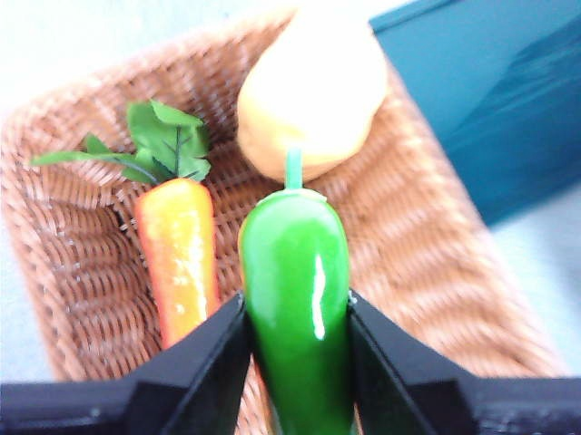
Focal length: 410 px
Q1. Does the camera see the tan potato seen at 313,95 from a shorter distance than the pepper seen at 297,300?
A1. nope

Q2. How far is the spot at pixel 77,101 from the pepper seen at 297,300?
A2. 181 millimeters

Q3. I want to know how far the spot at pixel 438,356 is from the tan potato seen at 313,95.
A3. 137 millimeters

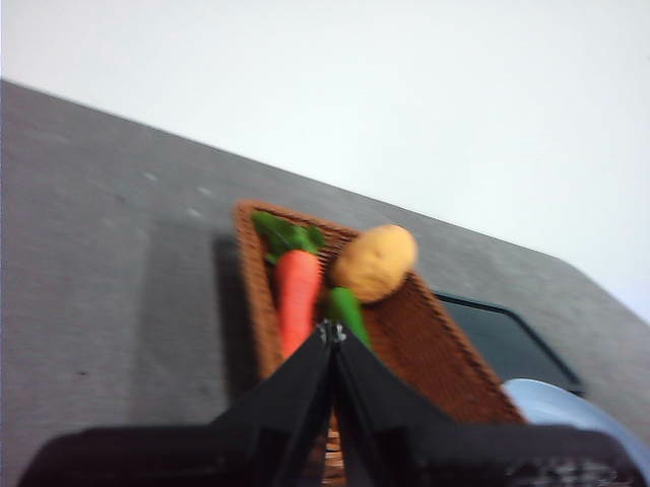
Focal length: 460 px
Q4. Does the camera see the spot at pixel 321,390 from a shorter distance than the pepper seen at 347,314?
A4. yep

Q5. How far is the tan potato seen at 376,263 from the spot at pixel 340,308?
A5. 71 millimeters

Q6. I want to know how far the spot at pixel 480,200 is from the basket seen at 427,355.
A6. 649 millimeters

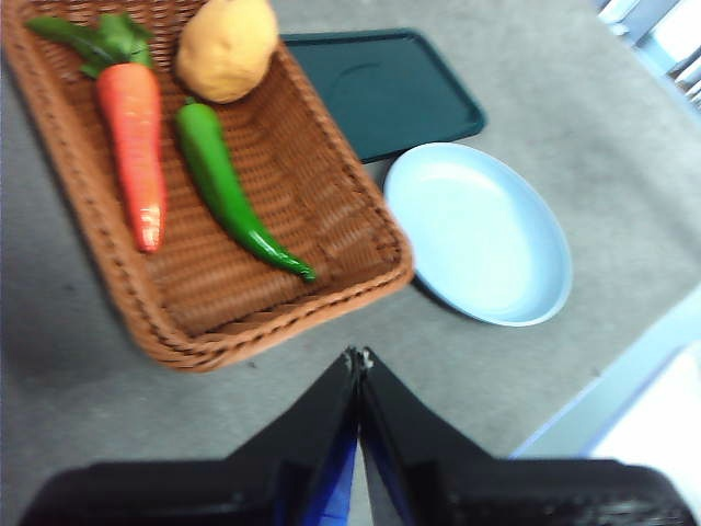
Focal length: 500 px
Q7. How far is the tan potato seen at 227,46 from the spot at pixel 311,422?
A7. 347 millimeters

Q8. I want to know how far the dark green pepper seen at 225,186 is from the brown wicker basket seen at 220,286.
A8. 70 millimeters

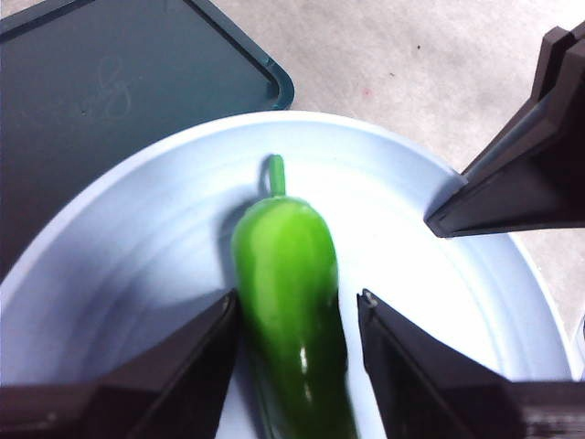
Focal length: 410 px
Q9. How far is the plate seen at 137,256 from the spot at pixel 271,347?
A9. 55 millimeters

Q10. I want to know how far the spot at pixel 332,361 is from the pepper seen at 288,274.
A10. 28 millimeters

